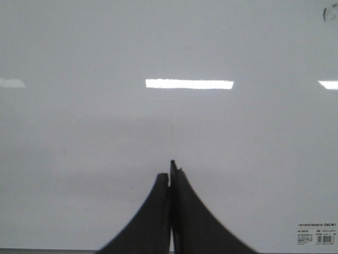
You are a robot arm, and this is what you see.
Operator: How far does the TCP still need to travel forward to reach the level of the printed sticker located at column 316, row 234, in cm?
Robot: I'd say 16.3 centimetres.
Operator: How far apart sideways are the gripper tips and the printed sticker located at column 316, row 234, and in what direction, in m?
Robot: Best guess: 0.184 metres to the right.
